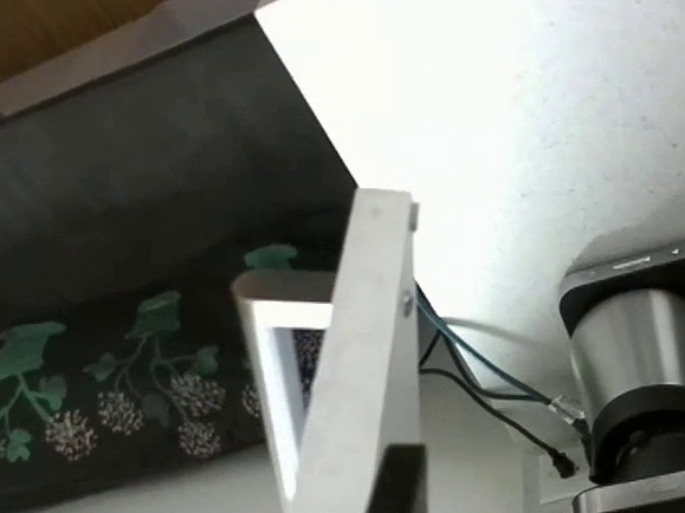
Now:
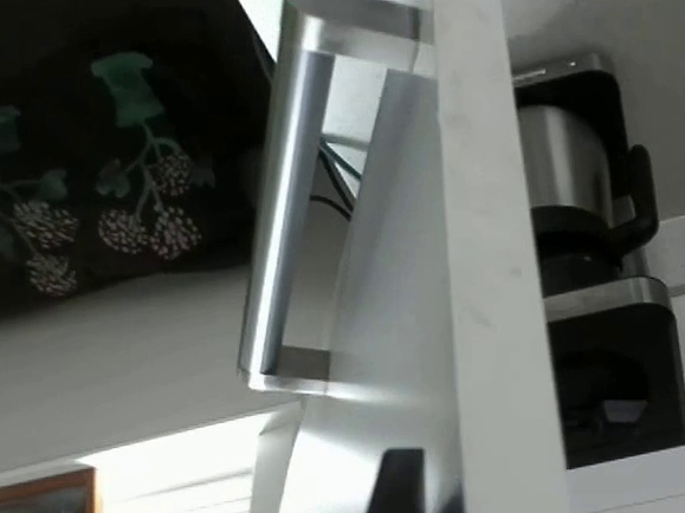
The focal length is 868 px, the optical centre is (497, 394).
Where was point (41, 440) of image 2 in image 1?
out of view
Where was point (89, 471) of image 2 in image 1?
out of view
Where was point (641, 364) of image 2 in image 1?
out of view
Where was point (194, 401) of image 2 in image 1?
out of view
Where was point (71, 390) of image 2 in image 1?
out of view
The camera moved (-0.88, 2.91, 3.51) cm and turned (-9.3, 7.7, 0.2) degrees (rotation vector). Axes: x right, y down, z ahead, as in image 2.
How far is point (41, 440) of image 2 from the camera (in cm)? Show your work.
Same point in image 1: out of view, so can't triangulate
Depth by eye ≈ 119.9 cm
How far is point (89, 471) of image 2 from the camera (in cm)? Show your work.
Same point in image 1: out of view, so can't triangulate
Depth by eye ≈ 112.7 cm
